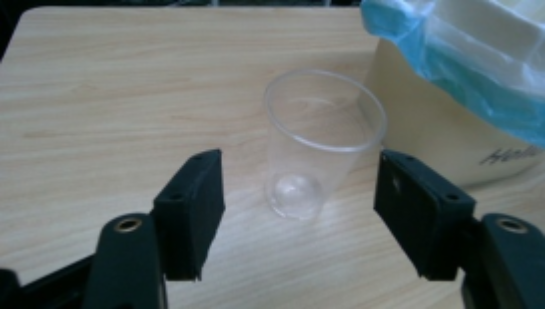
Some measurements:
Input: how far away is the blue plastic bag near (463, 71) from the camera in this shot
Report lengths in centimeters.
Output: 17.6 centimeters
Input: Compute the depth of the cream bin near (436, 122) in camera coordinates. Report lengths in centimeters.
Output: 21.7 centimeters
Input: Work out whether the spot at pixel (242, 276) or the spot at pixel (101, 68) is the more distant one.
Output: The spot at pixel (101, 68)
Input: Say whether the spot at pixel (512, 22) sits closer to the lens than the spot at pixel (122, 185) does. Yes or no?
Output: Yes
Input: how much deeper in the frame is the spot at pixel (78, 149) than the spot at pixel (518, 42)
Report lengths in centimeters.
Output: 7.8 centimeters
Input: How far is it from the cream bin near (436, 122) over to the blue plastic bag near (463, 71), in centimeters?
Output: 4.9 centimeters
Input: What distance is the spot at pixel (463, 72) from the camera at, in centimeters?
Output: 17.6 centimeters
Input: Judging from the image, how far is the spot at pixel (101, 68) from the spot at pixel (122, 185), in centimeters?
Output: 15.7 centimeters
